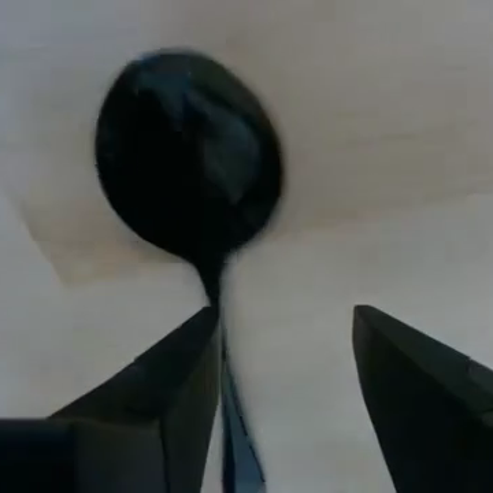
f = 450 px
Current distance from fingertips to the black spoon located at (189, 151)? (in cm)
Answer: approx. 4.9 cm
